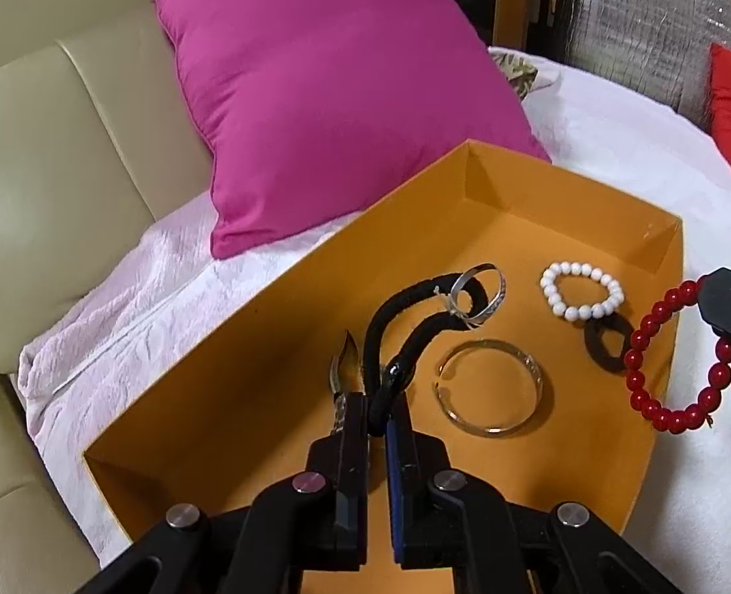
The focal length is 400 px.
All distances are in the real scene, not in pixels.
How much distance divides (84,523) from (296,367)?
0.642 ft

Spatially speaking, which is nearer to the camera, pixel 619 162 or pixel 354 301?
pixel 354 301

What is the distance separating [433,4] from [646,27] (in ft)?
2.456

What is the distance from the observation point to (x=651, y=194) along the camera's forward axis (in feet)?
1.376

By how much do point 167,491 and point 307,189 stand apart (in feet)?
0.764

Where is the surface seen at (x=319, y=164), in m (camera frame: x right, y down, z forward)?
(-0.035, -0.102, 0.295)

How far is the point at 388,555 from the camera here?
157mm

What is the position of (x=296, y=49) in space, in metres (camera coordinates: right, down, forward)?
(-0.055, -0.197, 0.273)

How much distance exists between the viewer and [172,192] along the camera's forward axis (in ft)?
1.101

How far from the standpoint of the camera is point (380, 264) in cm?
28.3

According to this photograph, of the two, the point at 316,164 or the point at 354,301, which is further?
the point at 316,164

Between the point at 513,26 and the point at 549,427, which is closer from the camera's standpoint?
the point at 549,427

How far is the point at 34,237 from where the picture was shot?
0.257 metres

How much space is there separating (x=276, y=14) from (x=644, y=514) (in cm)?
43.4

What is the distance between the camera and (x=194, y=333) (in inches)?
10.41

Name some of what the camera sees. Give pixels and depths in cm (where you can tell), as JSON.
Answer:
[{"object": "white bead bracelet", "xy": [581, 292]}, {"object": "small metal clip", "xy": [344, 375], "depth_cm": 22.5}, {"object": "black hair tie", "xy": [604, 344]}, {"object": "silver ring pendant", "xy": [476, 294]}, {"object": "silver bangle", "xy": [489, 396]}, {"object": "orange box", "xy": [252, 375], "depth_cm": 21.7}]

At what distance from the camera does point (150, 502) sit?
168 mm

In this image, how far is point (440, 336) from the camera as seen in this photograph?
0.802 feet
